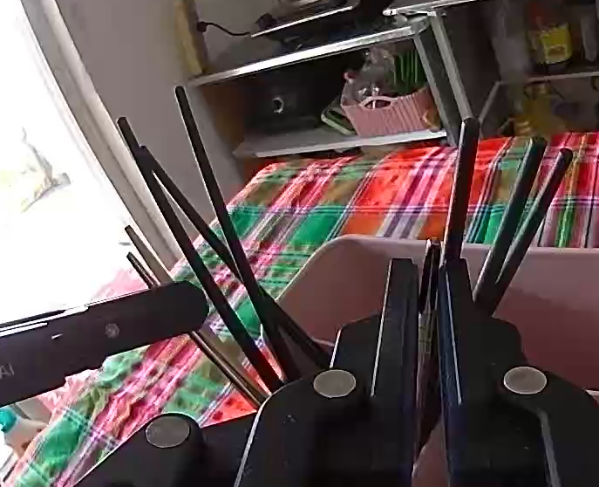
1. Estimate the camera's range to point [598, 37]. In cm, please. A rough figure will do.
About 114 cm.
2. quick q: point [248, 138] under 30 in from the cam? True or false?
False.
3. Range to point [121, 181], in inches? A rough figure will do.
About 56 in.
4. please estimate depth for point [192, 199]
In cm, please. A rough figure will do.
About 152 cm.
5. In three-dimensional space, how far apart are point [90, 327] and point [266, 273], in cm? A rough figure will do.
About 34 cm.
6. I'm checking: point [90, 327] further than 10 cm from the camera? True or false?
True.
